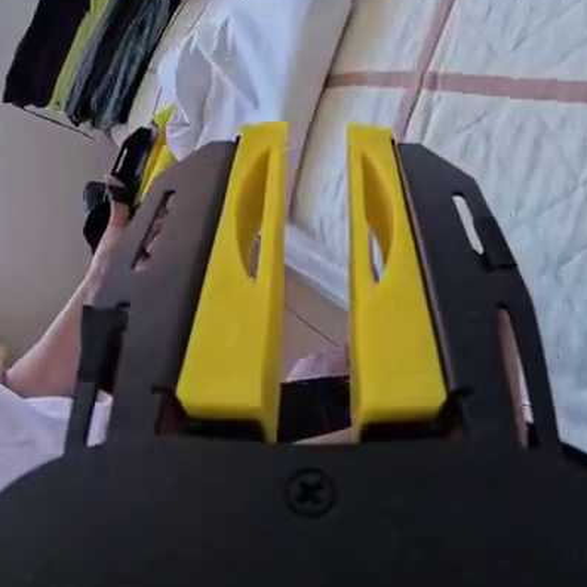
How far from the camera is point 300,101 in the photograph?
0.284 m

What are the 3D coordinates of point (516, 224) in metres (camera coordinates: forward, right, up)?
(0.169, 0.101, 0.027)

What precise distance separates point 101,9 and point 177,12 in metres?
0.168

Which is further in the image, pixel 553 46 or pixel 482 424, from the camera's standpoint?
pixel 553 46

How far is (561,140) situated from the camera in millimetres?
153

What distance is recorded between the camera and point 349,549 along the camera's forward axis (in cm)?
4.9

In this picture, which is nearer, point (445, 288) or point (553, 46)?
point (445, 288)

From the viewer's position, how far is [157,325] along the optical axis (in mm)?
74

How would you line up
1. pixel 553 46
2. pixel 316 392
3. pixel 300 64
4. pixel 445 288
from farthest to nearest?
1. pixel 316 392
2. pixel 300 64
3. pixel 553 46
4. pixel 445 288

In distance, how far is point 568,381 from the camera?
158 mm

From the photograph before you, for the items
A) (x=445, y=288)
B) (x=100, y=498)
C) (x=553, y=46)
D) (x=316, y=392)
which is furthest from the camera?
(x=316, y=392)

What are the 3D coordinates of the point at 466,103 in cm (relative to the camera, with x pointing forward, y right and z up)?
(19.3, 9.3, 9.8)

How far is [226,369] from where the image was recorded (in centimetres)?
7.0

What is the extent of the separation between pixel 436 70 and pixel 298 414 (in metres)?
0.306

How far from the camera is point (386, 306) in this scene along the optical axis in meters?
0.075

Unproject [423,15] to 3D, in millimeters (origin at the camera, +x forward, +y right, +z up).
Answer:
(219, 85, 177)

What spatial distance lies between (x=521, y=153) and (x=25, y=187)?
4.438ft

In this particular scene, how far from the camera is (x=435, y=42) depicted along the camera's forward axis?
0.211 m

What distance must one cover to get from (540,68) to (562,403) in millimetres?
160

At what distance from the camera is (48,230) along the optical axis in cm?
119.8

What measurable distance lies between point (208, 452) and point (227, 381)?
0.014m

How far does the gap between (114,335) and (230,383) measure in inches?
0.98

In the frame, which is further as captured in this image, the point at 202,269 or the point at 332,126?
the point at 332,126
